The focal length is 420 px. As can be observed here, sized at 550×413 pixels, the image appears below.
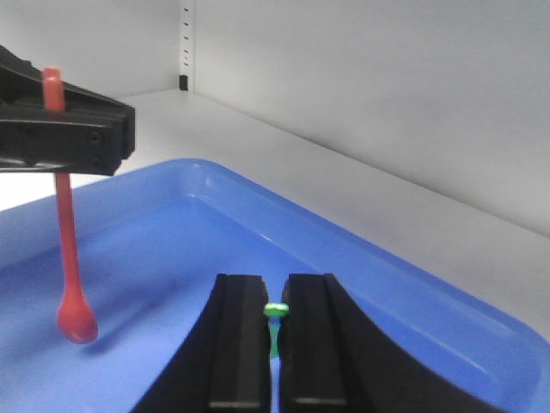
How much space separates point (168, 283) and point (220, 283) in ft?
0.602

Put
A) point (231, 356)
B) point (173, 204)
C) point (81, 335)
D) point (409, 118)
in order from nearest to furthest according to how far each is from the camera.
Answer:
point (231, 356), point (81, 335), point (173, 204), point (409, 118)

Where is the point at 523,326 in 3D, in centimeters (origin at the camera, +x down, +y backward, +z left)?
(7.7, -24.8, -14.4)

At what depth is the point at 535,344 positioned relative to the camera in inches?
9.38

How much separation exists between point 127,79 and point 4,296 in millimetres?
418

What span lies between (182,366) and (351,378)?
0.101 feet

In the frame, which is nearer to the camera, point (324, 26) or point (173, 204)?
point (173, 204)

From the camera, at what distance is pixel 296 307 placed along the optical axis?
0.355 ft

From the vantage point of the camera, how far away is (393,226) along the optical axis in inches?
15.27

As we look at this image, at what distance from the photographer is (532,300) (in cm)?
31.9

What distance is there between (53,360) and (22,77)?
145 mm

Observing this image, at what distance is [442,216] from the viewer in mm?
412

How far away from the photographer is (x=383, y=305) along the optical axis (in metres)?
0.288

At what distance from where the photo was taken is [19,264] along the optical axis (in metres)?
0.287

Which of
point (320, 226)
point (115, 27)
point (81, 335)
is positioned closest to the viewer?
point (81, 335)

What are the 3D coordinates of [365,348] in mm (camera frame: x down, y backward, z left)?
(30, -83, -18)

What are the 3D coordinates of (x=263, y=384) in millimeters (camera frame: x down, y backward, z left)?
(34, -76, 2)

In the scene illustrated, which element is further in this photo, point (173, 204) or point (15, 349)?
point (173, 204)

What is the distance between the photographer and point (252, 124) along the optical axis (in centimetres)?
57.5

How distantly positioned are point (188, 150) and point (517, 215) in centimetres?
34.9

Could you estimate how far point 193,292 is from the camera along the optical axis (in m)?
0.283

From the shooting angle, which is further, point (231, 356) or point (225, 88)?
point (225, 88)

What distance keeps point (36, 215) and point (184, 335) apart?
0.138 meters
